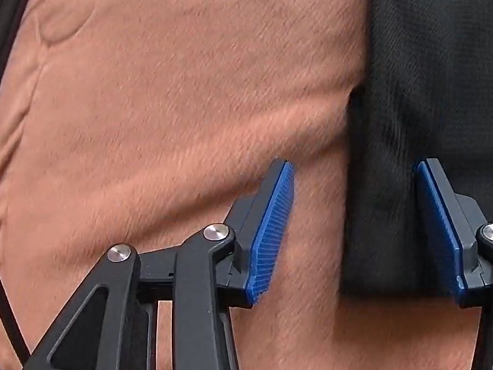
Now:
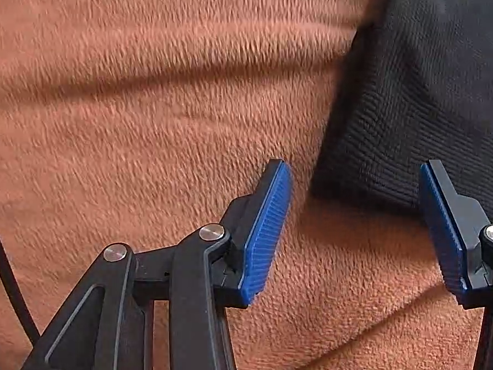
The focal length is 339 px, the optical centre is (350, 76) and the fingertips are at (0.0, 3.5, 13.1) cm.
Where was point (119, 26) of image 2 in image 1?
[117, 182]
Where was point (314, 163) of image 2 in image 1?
[338, 265]
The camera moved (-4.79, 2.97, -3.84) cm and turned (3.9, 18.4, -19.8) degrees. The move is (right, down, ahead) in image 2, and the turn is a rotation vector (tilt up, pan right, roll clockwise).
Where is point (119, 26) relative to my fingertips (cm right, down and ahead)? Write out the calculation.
Same point in image 1: (117, 182)
Lens distortion: too large to triangulate
Estimated depth ≈ 11.5 cm
Right of the camera ≈ -9.6 cm
Down from the camera ≈ -2.0 cm
Offset = (right, down, depth) - fingertips = (-9.6, -2.0, 11.5) - (0.0, 3.5, 13.1) = (-9.6, -5.5, -1.6) cm
Between the fingers? no
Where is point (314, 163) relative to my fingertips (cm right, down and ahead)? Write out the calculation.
Same point in image 1: (338, 265)
Lens distortion: large, but it mostly cancels out here
Without the rotation = (338, 265) rotated by (-3.9, -18.4, 19.8) degrees = (143, 280)
Disparity in x = 143 - 314 = -171 px
Pixels from centre = 143 - 350 = -207 px
Depth = (focal length × move right - pixels from centre × move ahead) / disparity = (339 × (-4.79) - (-207) × (-3.84)) / (-171) = (-1623.81 - 794.88) / (-171) = -2418.69 / (-171) = 14.1 cm
Right of the camera = (x - centre x) × depth / focal length = (314 - 350) × 14.1 / 339 = -1.5 cm
Down from the camera = (y - centre y) × depth / focal length = (163 - 76) × 14.1 / 339 = 3.6 cm
Offset = (right, down, depth) - fingertips = (-1.5, 3.6, 14.1) - (0.0, 3.5, 13.1) = (-1.5, 0.1, 1.0) cm
Between the fingers? maybe
